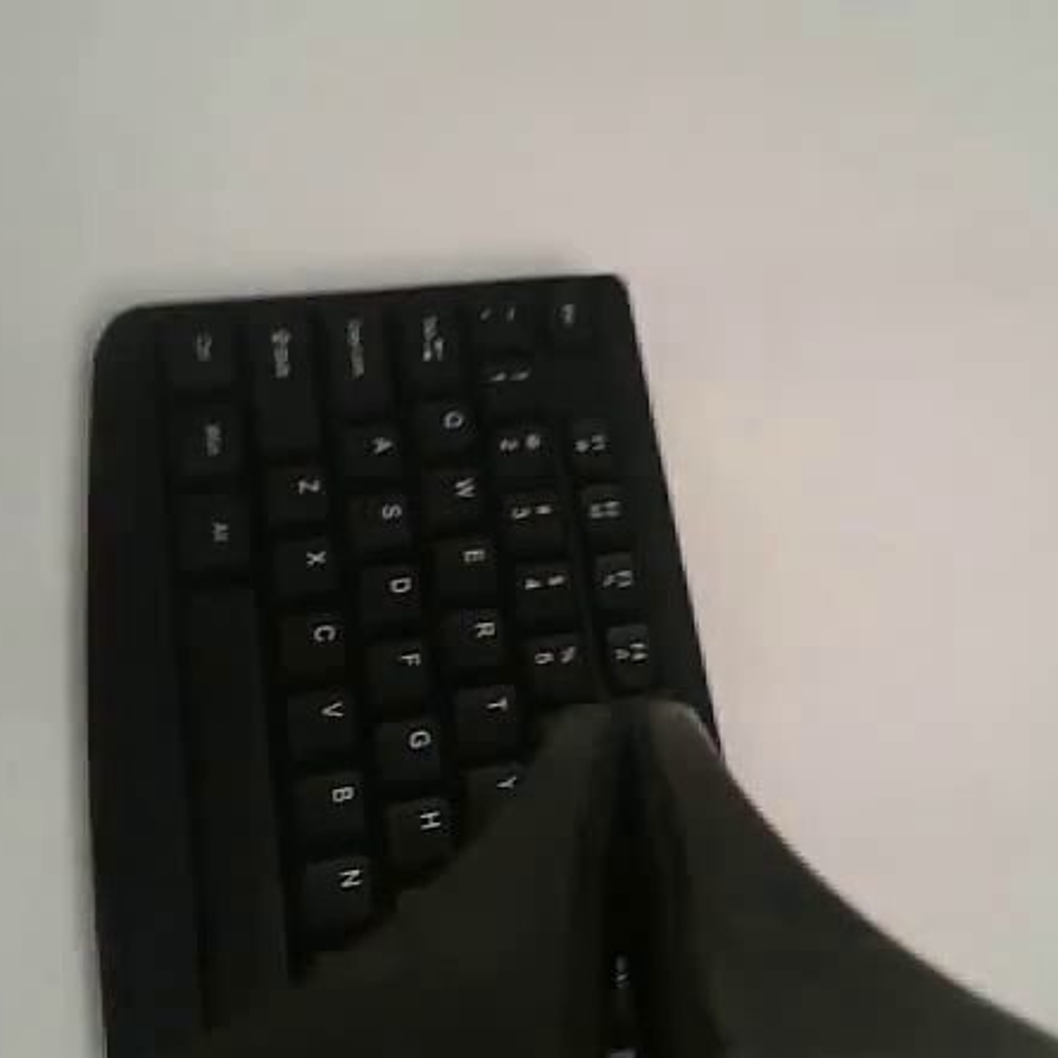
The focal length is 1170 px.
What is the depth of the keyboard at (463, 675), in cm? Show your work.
True span: about 14.7 cm
Endpoints: (88, 702), (700, 659)
Apparent span = sqrt((700 - 88)^2 + (702 - 659)^2) = 614 px
Depth = focal length * true span / apparent span = 1170 * 14.7 / 614 = 28.0 cm
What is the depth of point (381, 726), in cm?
27.8
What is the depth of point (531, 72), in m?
0.365
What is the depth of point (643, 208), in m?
0.356
